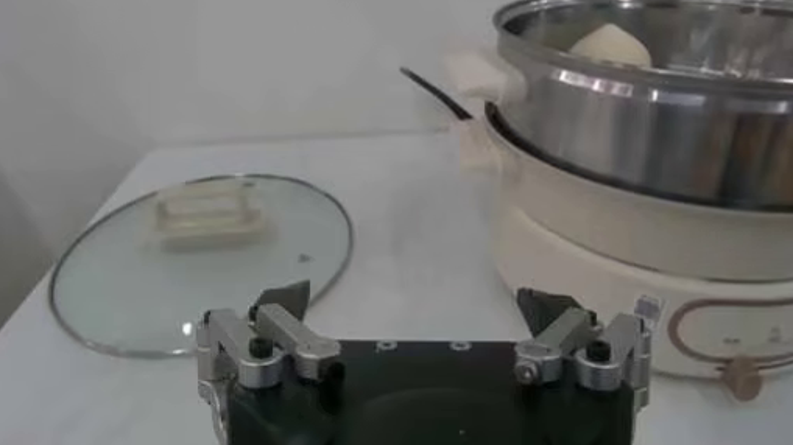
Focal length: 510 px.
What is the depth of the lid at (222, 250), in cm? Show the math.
Real size ≈ 27.6 cm
Endpoints: (57, 322), (337, 201)
Apparent size = √((337 - 57)² + (322 - 201)²) = 305 px
Depth = focal length × real size / apparent size = 510 × 27.6 / 305 = 46.2 cm
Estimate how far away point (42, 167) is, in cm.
71.7
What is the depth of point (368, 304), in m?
0.429
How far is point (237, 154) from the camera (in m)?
0.684
